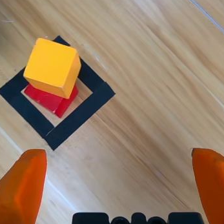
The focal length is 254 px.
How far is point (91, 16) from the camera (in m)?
0.32
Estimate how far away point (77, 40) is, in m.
0.31
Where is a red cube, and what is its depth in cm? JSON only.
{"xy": [48, 100], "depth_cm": 26.8}
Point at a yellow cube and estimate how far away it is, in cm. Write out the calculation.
Pixel: (51, 63)
Opposite edges: (28, 59), (76, 76)
Apparent size = √((76 - 28)² + (76 - 59)²) = 51 px
Real size ≈ 4.8 cm
Distance = focal length × real size / apparent size = 254 × 4.8 / 51 = 23.9 cm
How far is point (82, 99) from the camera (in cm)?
30.9
